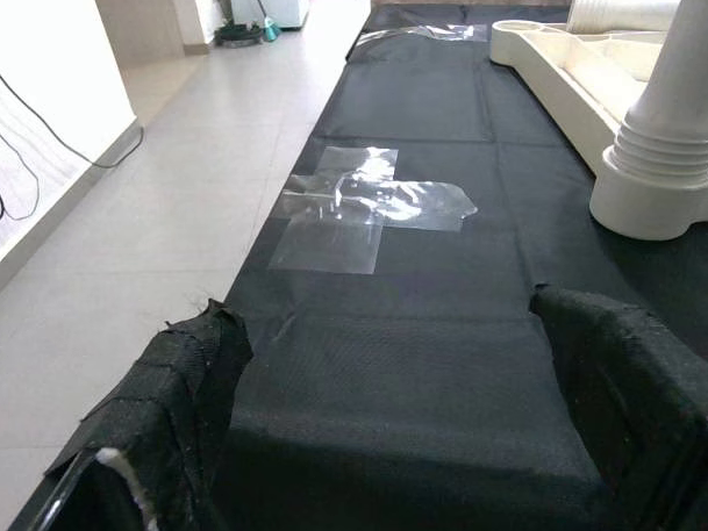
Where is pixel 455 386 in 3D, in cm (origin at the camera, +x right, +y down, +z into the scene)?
(4.6, 5.5, 21.4)

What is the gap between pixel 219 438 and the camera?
85 mm

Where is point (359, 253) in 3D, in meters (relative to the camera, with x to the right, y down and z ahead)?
(0.004, -0.006, 0.293)

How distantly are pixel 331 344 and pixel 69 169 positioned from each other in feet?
5.187

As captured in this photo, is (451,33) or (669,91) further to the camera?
(451,33)

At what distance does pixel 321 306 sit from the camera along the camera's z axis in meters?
0.258

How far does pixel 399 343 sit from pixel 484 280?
0.069 metres

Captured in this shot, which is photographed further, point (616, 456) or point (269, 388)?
point (269, 388)

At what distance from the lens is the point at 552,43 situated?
497mm

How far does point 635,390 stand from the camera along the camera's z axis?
0.220ft

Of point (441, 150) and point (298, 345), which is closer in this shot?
point (298, 345)

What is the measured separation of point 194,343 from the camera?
0.080 meters

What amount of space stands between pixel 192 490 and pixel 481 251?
244 millimetres

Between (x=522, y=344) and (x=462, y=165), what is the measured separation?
0.189 meters

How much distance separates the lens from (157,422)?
6.4 cm

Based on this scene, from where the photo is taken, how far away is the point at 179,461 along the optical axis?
0.070 metres

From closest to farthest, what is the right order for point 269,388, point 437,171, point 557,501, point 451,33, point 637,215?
point 557,501, point 269,388, point 637,215, point 437,171, point 451,33

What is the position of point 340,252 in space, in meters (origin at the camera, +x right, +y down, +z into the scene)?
(-0.008, -0.007, 0.295)

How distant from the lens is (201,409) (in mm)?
76

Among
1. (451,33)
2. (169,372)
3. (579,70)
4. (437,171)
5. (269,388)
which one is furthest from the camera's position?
(451,33)

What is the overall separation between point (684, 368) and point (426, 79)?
0.529 m

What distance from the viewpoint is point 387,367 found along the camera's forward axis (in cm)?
22.3

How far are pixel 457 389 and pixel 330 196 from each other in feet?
0.602
